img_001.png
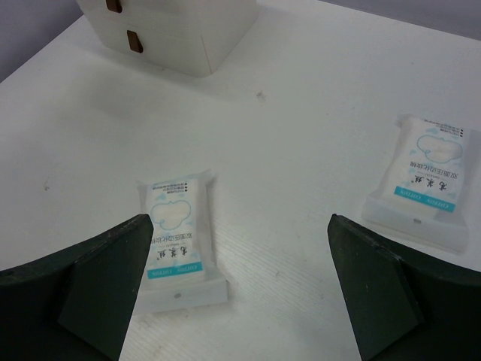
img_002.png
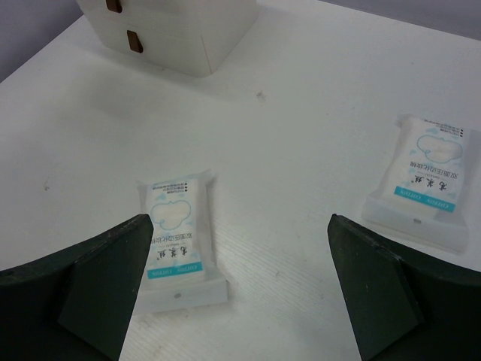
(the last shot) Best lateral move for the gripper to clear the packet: left.
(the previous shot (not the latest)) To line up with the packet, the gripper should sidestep right.
